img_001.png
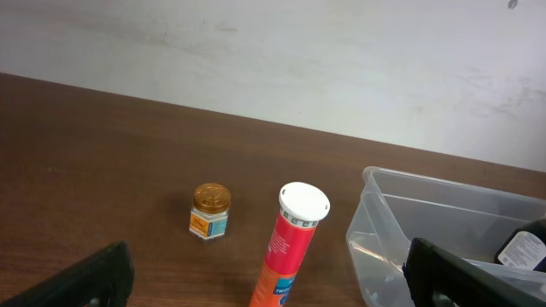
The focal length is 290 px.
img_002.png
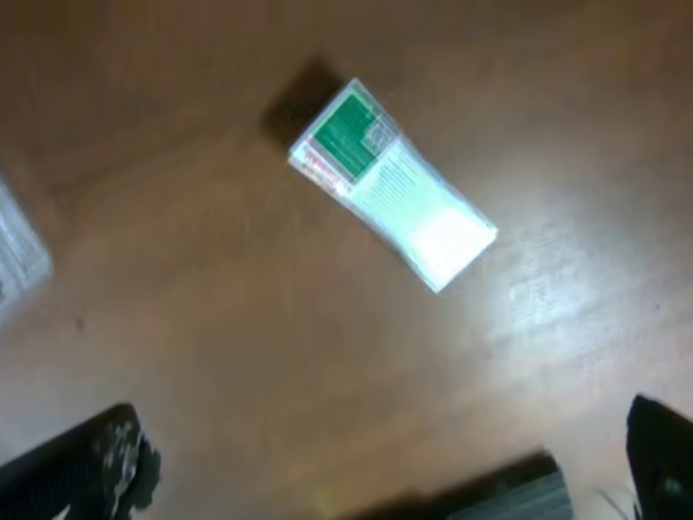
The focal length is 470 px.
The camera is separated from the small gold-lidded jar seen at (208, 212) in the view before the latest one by 29 cm.
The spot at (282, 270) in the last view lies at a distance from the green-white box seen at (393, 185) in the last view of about 9 cm.
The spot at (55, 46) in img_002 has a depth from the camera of 24 cm.
